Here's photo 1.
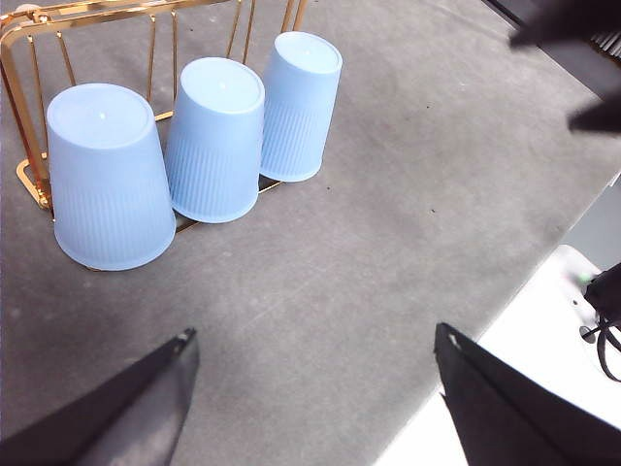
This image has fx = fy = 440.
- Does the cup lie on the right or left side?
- left
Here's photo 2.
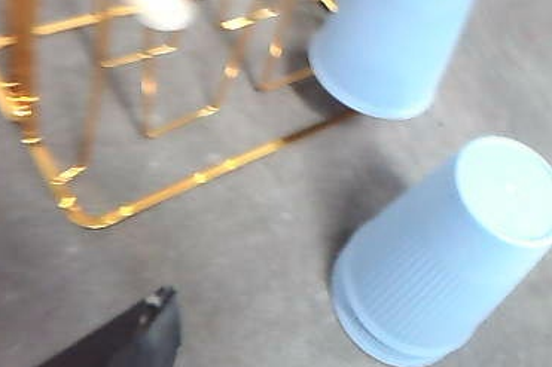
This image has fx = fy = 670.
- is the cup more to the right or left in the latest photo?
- right
